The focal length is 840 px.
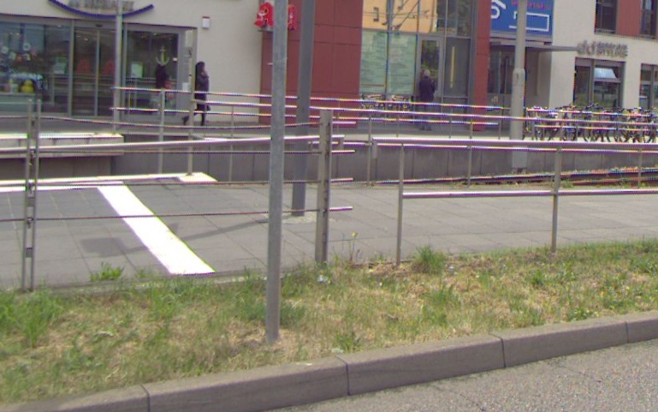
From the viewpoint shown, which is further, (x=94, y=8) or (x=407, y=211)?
(x=94, y=8)

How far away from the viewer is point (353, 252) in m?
6.43

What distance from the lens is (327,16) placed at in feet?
82.4

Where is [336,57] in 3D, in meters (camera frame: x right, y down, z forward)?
(0.26, -4.33, 25.42)

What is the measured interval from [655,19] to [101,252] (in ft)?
104

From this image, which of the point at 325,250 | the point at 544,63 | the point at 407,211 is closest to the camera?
the point at 325,250

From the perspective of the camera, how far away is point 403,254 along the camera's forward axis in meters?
6.44

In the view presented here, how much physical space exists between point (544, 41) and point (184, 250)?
24.9 metres

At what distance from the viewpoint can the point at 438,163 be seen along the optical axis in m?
20.6

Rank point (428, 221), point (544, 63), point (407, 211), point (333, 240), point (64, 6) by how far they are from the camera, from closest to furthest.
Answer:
point (333, 240)
point (428, 221)
point (407, 211)
point (64, 6)
point (544, 63)

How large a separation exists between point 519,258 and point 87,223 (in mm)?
3614

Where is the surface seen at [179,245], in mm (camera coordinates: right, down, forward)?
(-1126, 277, 6598)

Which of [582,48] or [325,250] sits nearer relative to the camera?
[325,250]

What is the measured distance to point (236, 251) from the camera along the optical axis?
21.4 ft

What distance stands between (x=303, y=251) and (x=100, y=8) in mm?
18947

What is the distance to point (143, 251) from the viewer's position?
642 centimetres

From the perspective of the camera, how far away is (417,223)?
25.4 feet

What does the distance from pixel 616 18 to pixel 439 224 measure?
1065 inches

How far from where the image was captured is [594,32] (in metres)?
31.1

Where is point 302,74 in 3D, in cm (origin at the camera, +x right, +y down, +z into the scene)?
(-25, -122, 808)

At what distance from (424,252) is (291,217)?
1.80 metres

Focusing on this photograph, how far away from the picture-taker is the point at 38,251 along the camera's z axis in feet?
21.3

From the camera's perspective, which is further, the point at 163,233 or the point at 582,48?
the point at 582,48
